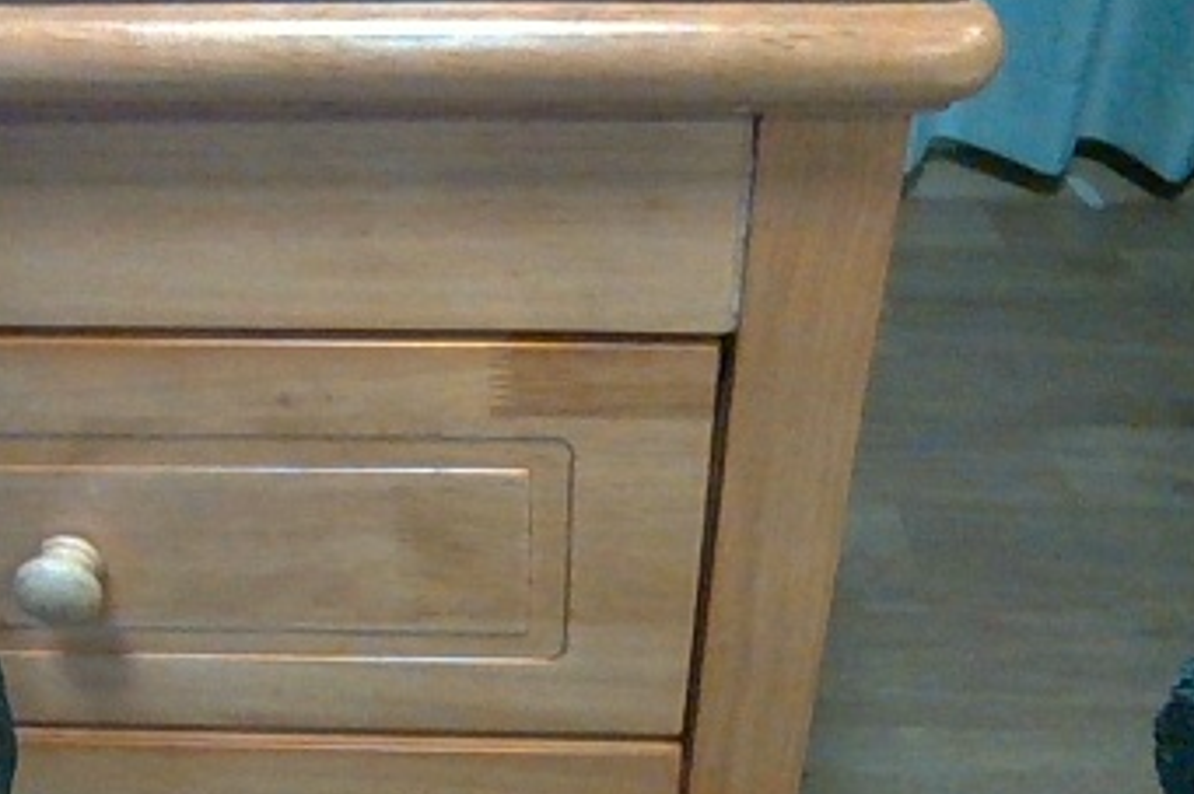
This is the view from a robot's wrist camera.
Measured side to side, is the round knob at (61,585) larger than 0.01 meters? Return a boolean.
True
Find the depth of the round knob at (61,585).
0.406 meters.
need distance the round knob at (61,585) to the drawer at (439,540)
0.111 meters.
